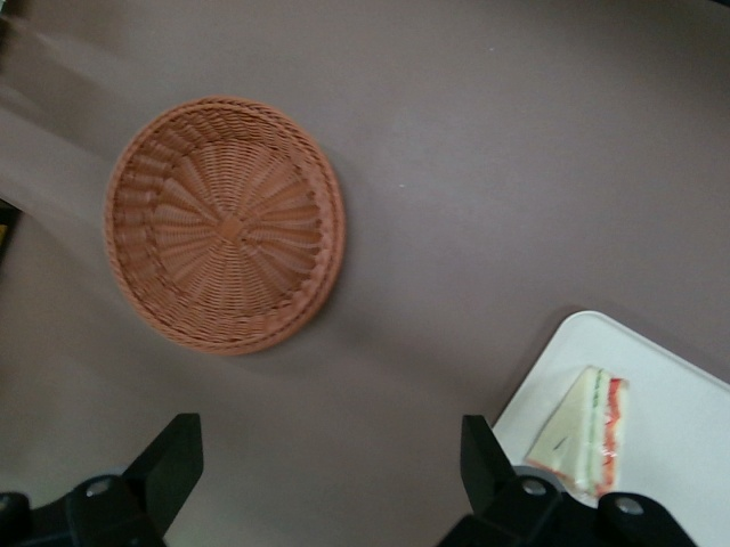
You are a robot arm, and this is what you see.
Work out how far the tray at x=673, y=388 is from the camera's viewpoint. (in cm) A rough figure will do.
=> It's 50 cm away.
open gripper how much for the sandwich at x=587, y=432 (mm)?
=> Close to 78 mm.
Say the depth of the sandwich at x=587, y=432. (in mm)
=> 452 mm or so.
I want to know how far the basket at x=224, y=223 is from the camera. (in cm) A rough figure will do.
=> The basket at x=224, y=223 sits about 55 cm away.
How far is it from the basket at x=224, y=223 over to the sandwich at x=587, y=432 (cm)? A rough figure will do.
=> Around 47 cm, point to point.
